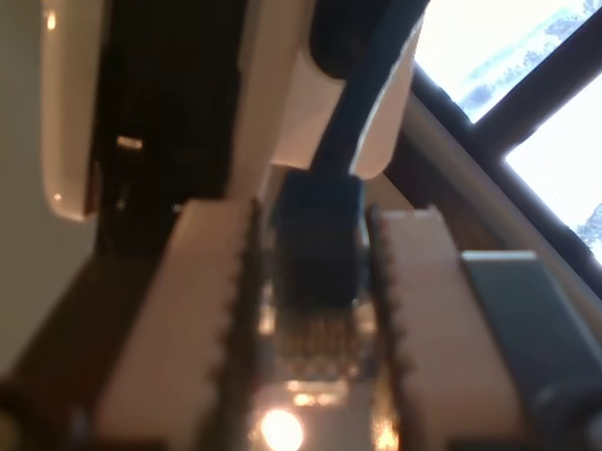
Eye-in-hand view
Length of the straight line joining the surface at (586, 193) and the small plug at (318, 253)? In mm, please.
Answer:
Around 2717 mm
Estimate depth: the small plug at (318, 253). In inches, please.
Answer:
Around 4.4 in
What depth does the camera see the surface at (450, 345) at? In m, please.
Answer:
Around 0.082 m
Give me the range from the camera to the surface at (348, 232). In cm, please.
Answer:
Around 11.5 cm
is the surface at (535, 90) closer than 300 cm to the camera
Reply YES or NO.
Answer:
YES
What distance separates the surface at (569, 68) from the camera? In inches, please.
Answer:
Around 89.1 in
